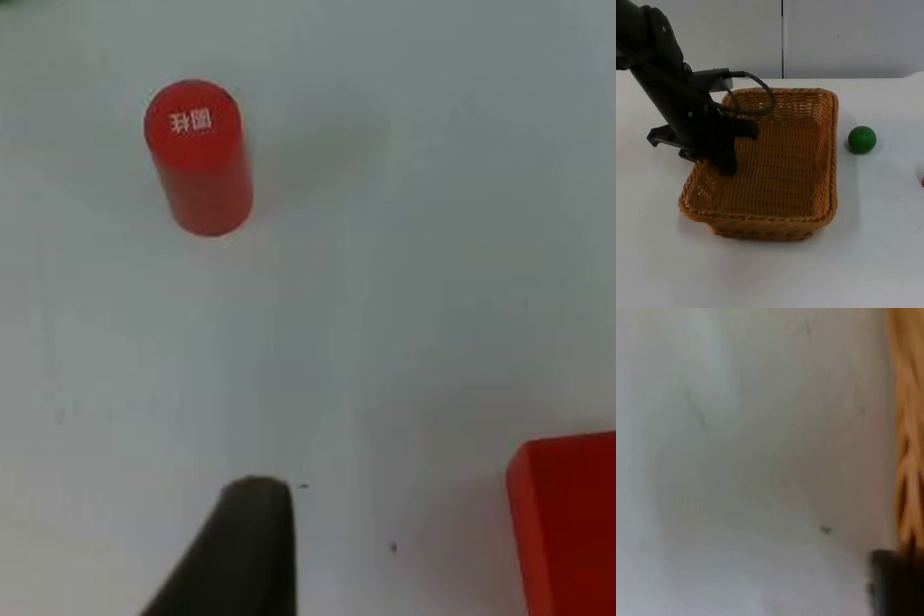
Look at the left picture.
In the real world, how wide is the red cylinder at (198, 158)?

2.6 centimeters.

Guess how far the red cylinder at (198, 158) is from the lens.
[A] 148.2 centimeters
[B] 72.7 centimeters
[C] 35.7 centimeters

[C]

